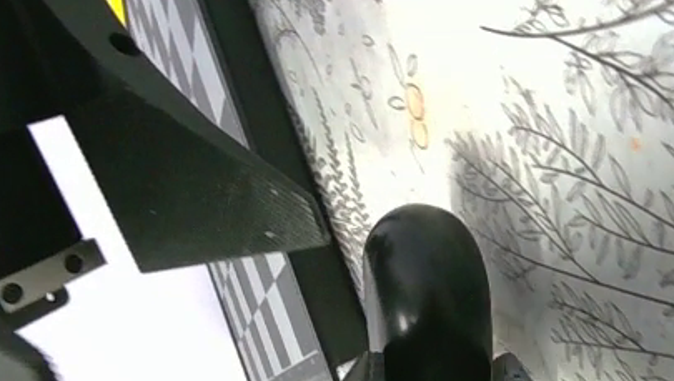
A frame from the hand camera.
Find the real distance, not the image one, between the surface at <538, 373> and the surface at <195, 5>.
approximately 21 centimeters
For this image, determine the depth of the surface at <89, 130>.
approximately 21 centimeters
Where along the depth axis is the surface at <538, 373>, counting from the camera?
approximately 15 centimeters
